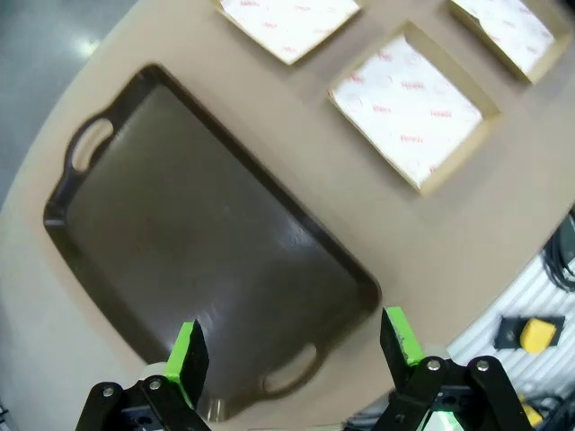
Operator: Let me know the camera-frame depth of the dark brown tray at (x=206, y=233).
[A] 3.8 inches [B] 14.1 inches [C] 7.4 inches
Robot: B
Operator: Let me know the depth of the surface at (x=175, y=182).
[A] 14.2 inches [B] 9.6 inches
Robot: A
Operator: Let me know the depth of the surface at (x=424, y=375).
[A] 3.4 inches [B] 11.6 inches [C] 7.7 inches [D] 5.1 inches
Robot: A
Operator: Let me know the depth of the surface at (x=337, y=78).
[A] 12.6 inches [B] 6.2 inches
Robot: A
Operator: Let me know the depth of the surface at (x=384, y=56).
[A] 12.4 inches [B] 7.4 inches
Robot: A
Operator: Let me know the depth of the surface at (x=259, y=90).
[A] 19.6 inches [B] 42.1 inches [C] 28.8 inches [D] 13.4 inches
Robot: D
